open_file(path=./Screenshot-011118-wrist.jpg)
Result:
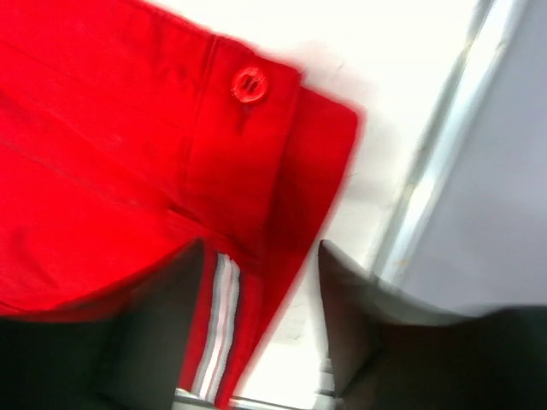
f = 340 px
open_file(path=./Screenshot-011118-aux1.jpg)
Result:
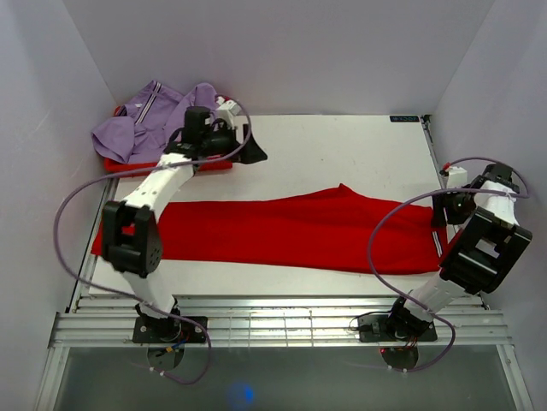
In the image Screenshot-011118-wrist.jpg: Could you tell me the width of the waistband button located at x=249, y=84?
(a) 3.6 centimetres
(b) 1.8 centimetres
b
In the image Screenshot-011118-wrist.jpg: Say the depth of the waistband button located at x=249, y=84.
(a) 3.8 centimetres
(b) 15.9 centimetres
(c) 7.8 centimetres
b
